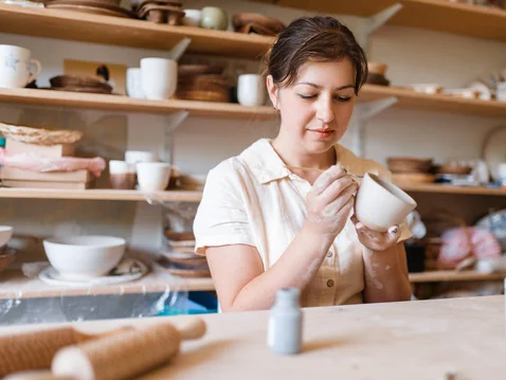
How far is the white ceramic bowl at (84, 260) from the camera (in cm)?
186.3
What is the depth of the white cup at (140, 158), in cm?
207.6
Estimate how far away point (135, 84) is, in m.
2.010
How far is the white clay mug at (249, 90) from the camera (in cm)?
211.3
